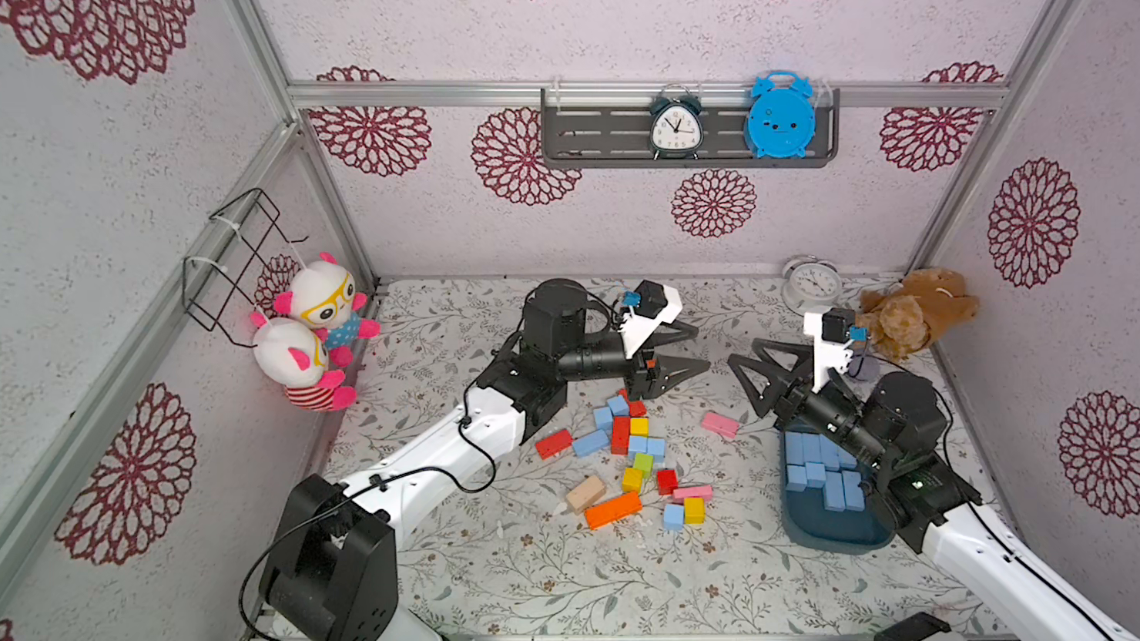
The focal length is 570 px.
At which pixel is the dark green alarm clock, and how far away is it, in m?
(676, 129), 0.920 m
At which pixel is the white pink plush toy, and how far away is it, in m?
(293, 355), 0.841 m
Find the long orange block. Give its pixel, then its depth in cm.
(608, 512), 90.7 cm
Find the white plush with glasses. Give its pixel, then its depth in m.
(323, 294), 0.953 m
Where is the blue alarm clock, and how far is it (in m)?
(780, 123), 0.917 m
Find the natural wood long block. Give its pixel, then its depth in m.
(586, 494), 0.906 m
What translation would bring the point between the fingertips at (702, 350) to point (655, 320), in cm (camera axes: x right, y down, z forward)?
-6.5, -3.5, -8.6
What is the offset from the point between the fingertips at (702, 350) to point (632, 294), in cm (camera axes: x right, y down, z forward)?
-9.0, -6.2, -10.0
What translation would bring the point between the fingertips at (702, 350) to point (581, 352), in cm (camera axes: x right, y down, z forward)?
-14.8, 0.1, -5.6
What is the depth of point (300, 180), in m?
1.047
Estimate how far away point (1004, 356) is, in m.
0.998
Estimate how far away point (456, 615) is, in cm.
81.5
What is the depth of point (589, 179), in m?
1.100
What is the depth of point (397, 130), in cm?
101.7
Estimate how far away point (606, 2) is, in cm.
85.4
